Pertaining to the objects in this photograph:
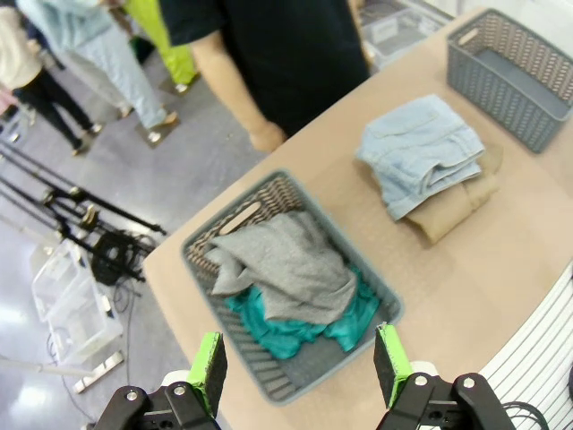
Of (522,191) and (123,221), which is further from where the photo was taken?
(123,221)

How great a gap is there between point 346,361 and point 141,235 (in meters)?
1.729

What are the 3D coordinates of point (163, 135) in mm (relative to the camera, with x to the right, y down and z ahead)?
(-866, -581, 2143)

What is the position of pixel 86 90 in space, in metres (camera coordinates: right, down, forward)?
(-2.174, -1.394, 2.884)

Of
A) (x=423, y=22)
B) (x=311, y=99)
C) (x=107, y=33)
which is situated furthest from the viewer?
(x=423, y=22)

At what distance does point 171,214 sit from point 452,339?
169.7cm

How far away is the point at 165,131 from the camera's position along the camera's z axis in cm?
215.9

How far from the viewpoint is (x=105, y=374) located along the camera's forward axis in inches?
60.96

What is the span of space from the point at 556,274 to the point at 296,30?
0.698 meters

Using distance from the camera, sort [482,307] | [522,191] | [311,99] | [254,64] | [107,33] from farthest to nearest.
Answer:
1. [107,33]
2. [311,99]
3. [254,64]
4. [522,191]
5. [482,307]

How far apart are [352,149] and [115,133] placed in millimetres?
2366

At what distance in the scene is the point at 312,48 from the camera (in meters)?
0.648

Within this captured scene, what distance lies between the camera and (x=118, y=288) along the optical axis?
68.99 inches

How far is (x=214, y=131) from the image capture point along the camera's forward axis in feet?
6.576

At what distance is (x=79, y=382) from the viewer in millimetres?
1555

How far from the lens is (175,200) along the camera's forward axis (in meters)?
1.880

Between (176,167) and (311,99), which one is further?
(176,167)

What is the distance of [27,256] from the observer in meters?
2.176

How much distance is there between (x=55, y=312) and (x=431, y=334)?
2.150m

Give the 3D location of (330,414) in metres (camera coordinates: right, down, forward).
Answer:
(0.075, 0.324, 0.464)

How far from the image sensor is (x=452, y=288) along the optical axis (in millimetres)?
488

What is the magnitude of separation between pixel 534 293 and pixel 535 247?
84 mm
